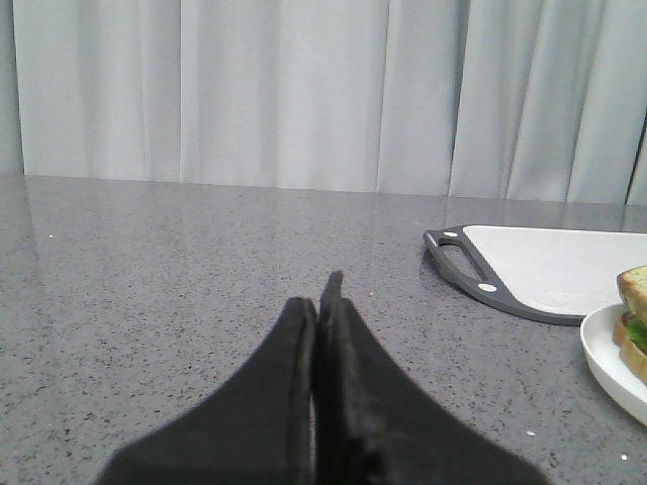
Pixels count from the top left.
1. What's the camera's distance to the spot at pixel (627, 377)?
31.1 cm.
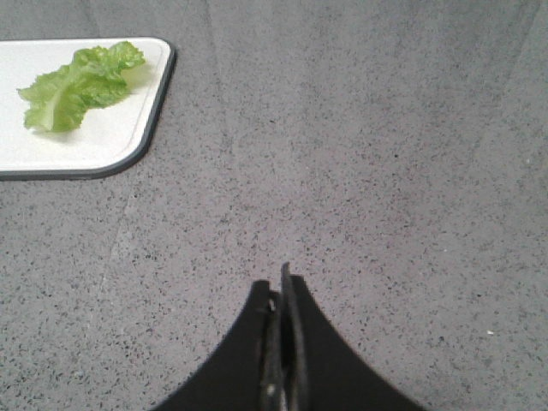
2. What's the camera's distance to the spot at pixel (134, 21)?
58.2 cm.
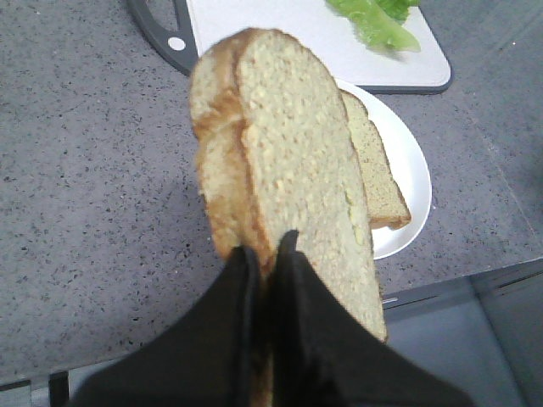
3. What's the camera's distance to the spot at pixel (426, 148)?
43.0 cm.
